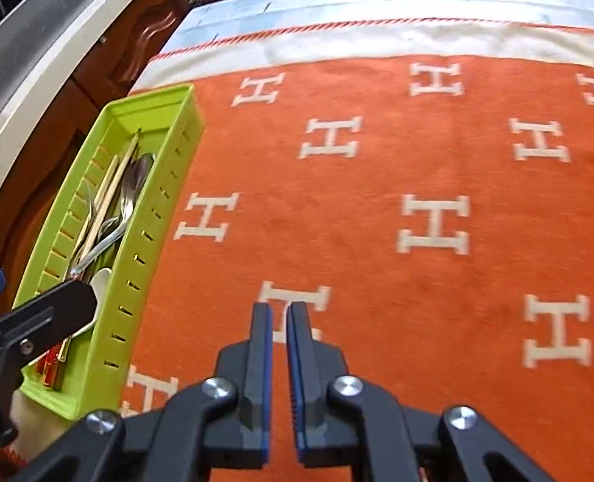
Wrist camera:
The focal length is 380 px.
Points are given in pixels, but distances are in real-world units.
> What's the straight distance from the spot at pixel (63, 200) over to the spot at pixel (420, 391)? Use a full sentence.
The 3D distance between the spot at pixel (63, 200) and the spot at pixel (420, 391) comes to 0.33 m.
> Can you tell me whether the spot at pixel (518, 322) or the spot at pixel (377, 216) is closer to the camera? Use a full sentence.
Between the spot at pixel (518, 322) and the spot at pixel (377, 216), the one closer to the camera is the spot at pixel (518, 322).
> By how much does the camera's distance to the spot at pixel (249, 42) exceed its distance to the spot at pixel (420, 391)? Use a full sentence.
From the camera, the spot at pixel (249, 42) is more distant than the spot at pixel (420, 391) by 0.21 m.
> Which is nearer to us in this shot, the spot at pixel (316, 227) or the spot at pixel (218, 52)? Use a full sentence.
The nearer to the camera, of the spot at pixel (316, 227) and the spot at pixel (218, 52), is the spot at pixel (316, 227).
